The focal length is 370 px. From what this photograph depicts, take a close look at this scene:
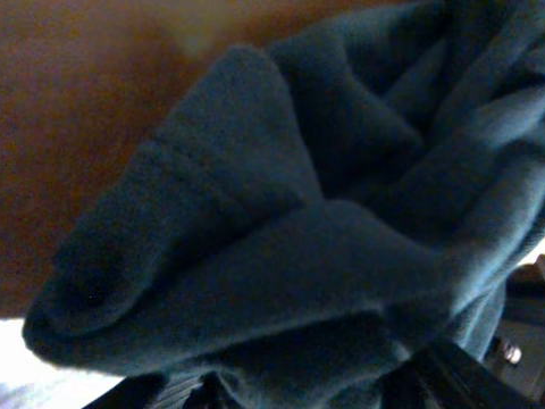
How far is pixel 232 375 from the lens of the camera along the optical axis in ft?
0.224

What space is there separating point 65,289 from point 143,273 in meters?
0.014

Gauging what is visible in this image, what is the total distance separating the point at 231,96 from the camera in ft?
0.246

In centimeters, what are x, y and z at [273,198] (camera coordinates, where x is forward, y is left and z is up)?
(7.2, 0.0, 0.1)

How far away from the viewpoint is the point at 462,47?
116 millimetres

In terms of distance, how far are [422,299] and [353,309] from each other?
15 mm

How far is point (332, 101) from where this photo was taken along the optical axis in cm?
10.7

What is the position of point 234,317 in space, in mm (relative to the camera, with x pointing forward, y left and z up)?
(62, 6, -19)

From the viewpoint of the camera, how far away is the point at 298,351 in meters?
0.067

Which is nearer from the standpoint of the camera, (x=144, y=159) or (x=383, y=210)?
(x=144, y=159)

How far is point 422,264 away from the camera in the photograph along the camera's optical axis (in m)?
0.067

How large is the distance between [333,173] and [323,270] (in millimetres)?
50

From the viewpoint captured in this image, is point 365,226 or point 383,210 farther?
point 383,210

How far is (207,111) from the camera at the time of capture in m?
0.073

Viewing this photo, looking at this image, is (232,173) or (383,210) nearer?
(232,173)

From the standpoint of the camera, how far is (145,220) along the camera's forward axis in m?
0.067

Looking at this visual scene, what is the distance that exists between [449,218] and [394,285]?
0.032 metres

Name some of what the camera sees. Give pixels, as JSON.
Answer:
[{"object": "crumpled shirt", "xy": [340, 194]}]
